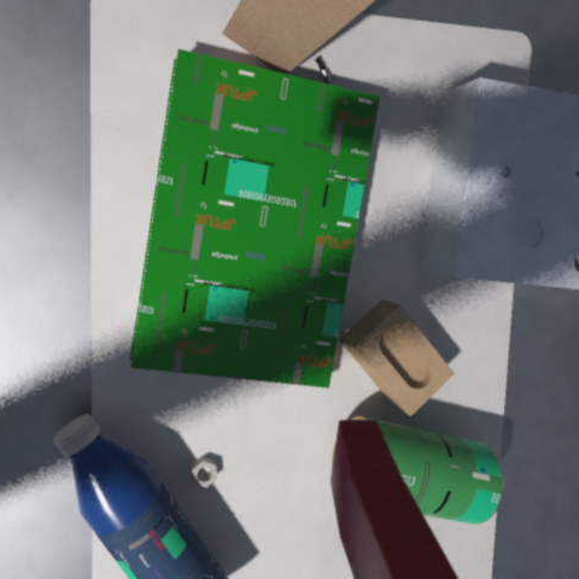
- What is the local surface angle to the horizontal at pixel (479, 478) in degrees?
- about 24°
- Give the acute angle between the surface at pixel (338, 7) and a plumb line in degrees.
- about 0°
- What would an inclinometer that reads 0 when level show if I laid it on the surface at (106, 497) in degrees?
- about 25°
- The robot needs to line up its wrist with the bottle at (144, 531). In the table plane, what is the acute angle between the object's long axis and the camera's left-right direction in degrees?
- about 59°
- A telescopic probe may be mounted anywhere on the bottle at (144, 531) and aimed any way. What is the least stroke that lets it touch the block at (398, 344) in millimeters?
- about 178 mm
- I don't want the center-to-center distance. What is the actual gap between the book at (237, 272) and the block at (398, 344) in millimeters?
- about 12 mm
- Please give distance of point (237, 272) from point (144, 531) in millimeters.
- about 193 mm
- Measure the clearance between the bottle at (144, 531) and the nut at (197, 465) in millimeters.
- about 20 mm
